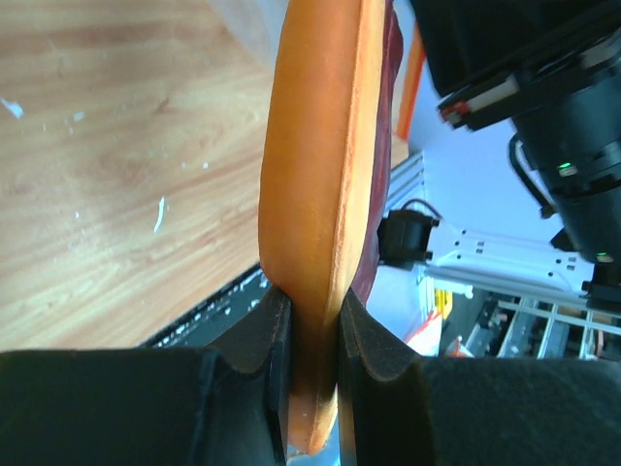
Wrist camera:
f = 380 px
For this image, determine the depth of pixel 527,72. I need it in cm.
18.0

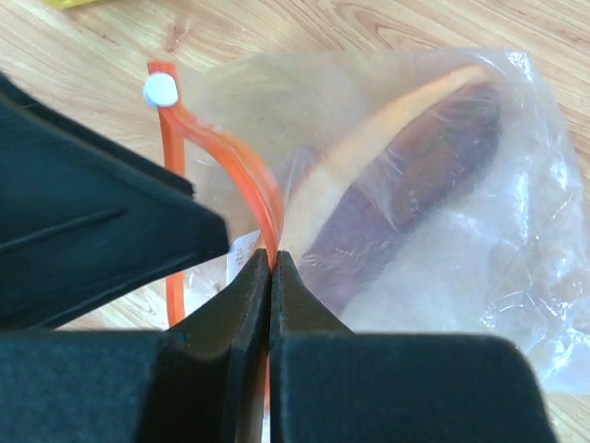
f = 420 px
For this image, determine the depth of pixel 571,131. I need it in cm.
31.0

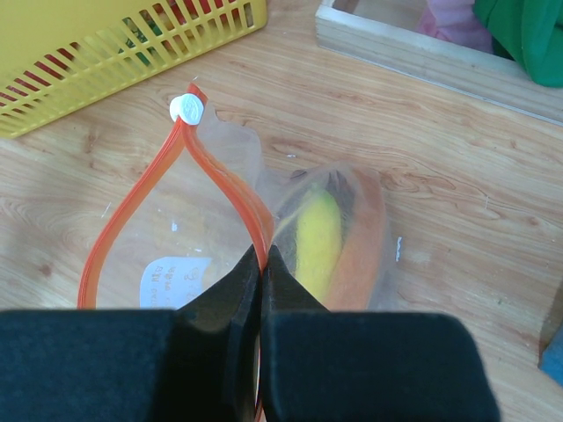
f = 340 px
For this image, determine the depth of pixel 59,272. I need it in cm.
41.3

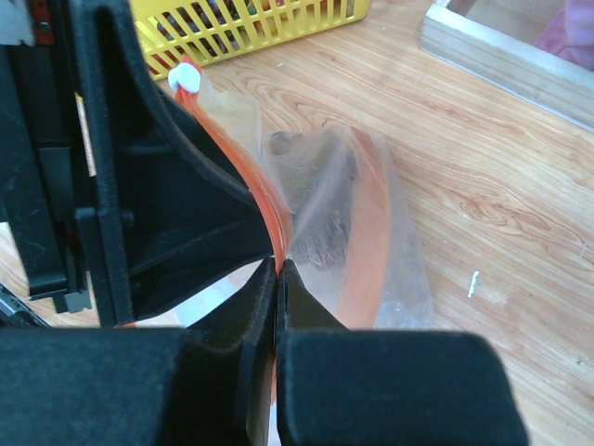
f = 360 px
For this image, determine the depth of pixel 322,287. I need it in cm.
34.1

